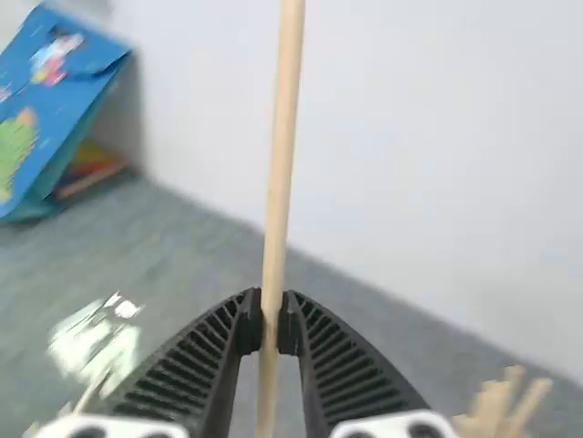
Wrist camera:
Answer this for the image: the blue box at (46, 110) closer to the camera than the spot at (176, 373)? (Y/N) N
